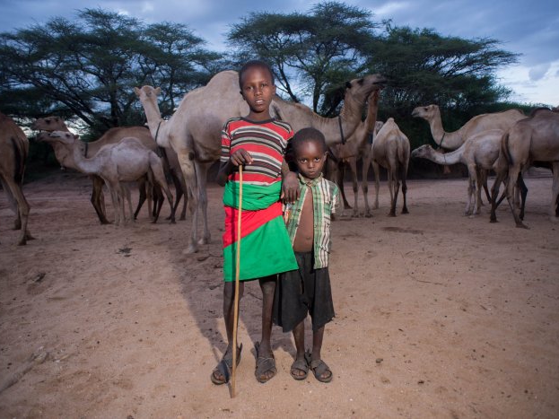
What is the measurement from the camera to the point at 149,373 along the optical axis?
262 centimetres

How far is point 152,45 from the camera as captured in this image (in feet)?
64.4

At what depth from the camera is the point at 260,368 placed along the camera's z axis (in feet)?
8.11

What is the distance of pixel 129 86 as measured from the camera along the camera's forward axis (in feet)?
62.7

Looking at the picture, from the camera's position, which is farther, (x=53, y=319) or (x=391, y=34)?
(x=391, y=34)

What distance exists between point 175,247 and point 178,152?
5.04ft

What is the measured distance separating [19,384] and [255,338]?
167cm

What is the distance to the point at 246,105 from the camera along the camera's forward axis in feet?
16.0

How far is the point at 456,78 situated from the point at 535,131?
48.3ft

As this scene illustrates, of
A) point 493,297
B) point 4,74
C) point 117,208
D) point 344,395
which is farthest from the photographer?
point 4,74

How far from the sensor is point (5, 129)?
6247 mm

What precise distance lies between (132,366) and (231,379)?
79 centimetres

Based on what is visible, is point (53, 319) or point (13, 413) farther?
point (53, 319)

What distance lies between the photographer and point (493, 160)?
761 cm

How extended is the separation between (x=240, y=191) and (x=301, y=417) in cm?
136

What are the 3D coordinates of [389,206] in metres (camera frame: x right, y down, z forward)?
(3.00, -0.07, 10.00)

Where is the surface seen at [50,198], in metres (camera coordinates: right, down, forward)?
(-8.87, -0.42, 14.54)

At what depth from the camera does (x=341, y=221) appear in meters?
7.91

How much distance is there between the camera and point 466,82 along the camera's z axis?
19.4 m

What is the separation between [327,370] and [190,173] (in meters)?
3.85

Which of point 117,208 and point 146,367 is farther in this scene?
point 117,208

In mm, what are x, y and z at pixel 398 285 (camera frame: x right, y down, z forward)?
(1271, 812, 3909)

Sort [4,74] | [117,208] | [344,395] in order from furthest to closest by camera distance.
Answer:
1. [4,74]
2. [117,208]
3. [344,395]
